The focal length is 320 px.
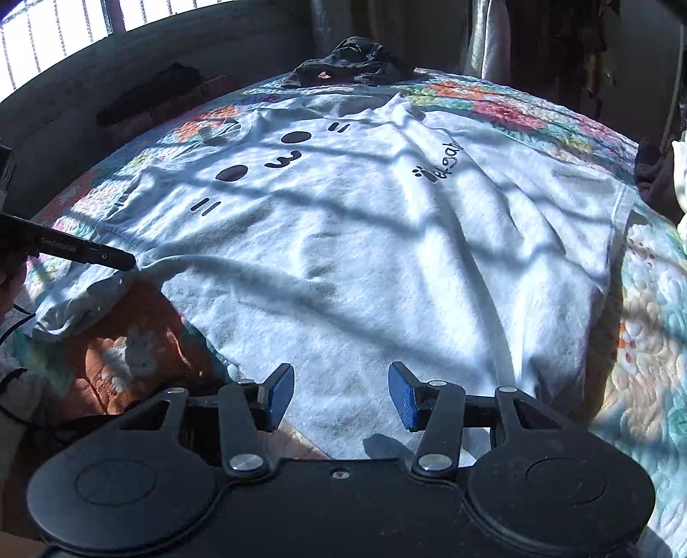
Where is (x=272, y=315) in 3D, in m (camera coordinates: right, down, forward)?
(-0.048, 0.012, 0.229)

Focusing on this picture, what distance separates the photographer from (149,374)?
0.766 ft

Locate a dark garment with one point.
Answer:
(348, 65)

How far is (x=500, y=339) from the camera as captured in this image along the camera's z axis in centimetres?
20.2

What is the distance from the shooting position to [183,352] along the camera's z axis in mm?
246

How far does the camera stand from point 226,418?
7.2 cm

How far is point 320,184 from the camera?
337 millimetres

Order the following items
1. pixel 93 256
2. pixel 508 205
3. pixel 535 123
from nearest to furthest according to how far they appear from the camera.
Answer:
pixel 93 256, pixel 508 205, pixel 535 123

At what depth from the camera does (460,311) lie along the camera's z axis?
0.719ft

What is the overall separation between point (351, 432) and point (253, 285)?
0.135 m

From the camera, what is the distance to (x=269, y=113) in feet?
1.664

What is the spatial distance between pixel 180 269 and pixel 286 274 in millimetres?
101

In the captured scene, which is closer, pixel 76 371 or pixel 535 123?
pixel 76 371

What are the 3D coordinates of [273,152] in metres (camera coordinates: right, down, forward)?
(-0.093, -0.209, 0.417)

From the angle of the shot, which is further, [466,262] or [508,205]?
[508,205]

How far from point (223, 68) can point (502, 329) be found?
4.256 ft

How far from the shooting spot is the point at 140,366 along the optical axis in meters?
0.236

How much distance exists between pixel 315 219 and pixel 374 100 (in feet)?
1.195

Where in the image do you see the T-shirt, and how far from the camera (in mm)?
(387, 258), 261 mm
